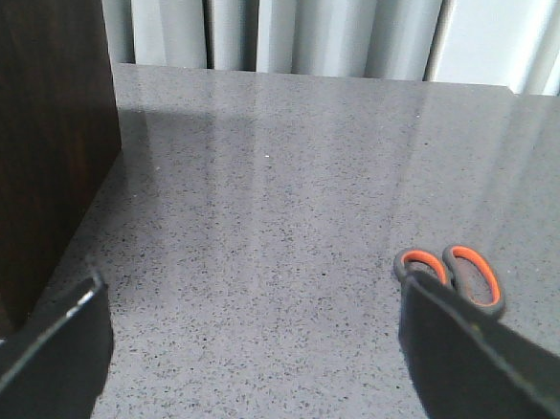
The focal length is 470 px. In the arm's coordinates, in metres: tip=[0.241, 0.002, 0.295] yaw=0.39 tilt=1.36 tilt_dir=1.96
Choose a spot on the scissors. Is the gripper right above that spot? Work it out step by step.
Scissors: pixel (448, 273)
Going straight down, the gripper lands: below the image
Gap right in the image ≈ 0.151 m
Gap up in the image ≈ 0.186 m
Image right, in the arm's axes = (cos(yaw), sin(yaw)) = (cos(0.39), sin(0.39)) = (0.925, 0.380)
Image up, in the arm's axes = (-sin(yaw), cos(yaw)) = (-0.380, 0.925)
Move = gap right × image right + gap up × image up = 0.151 × (0.925, 0.380) + 0.186 × (-0.380, 0.925) = (0.069, 0.229) m
Target = tip + move = (0.241, 0.002) + (0.069, 0.229) = (0.310, 0.231) m
Length of the move = √(0.069² + 0.229²) = 0.239 m
Lined up (within 0.02 m)? 0.239 ≥ 0.02, so no
